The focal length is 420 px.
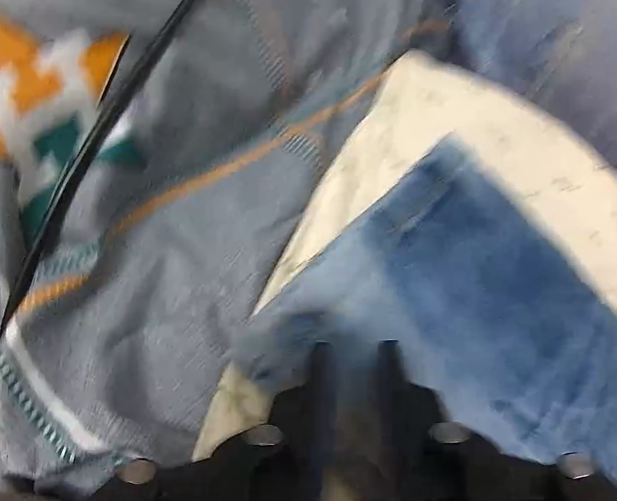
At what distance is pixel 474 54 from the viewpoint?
1.188ft

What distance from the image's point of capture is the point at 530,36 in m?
0.327

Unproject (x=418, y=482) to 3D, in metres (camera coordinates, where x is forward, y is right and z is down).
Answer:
(0.066, 0.019, 0.042)

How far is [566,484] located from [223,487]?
0.059 m

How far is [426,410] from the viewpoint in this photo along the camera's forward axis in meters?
0.084

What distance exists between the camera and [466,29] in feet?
1.165

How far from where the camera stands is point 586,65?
1.011ft

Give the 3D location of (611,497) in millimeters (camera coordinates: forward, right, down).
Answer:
(48, 50, 43)

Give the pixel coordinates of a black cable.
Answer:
(184,9)

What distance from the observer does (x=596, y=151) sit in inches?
13.08

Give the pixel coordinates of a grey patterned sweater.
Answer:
(76, 110)

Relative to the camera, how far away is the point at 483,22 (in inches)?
13.55

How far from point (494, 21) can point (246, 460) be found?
1.391 feet

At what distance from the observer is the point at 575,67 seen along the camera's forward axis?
1.033 feet
